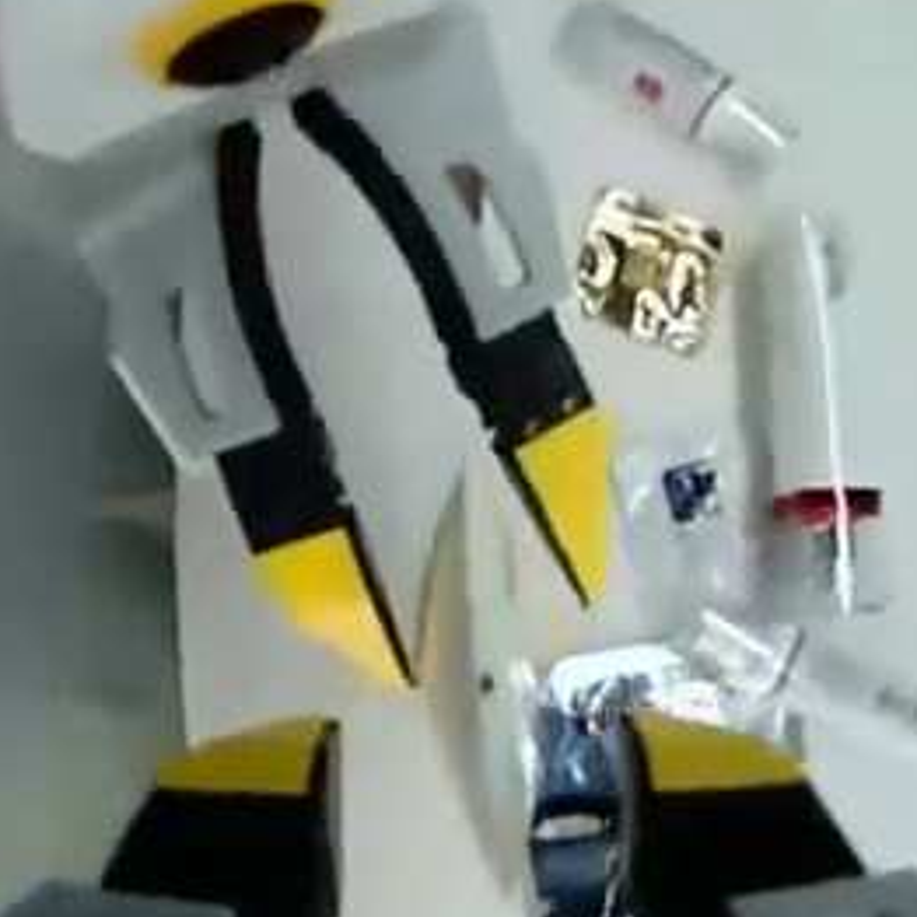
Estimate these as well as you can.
To stop the red-capped tube from being pushed sideways into the gold sachet near [652, 271], which side of the red-capped tube should a stopper go on, right or left, as the camera sees it?
=> left
If the photo were read like a map with north at the top, which of the small bottle near [663, 85] or the red-capped tube would be further north?
=> the small bottle
Which way should the wrist camera pan, left or right, to push the red-capped tube out of the image soonest?
=> left
In a top-to-bottom list of what's in the photo, would the gold sachet near [652, 271] be placed after the small bottle near [663, 85]?
=> yes
